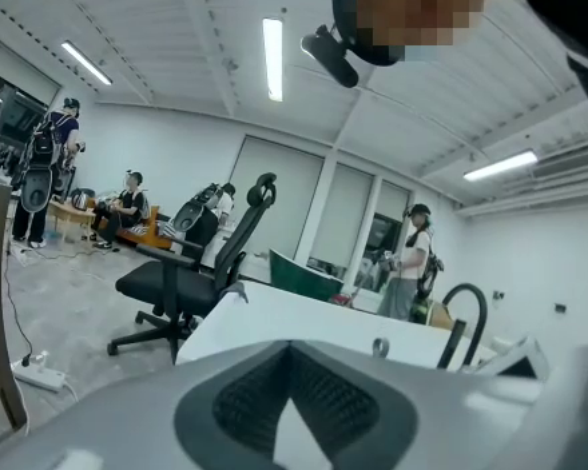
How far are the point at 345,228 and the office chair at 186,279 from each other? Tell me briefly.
From the point at 345,228 to the office chair at 186,279 it is 294.7 centimeters.
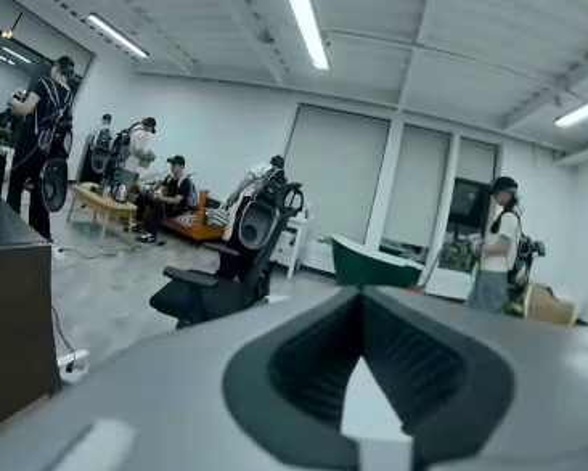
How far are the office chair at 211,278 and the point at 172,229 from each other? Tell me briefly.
From the office chair at 211,278 to the point at 172,229 it is 297.8 centimeters.
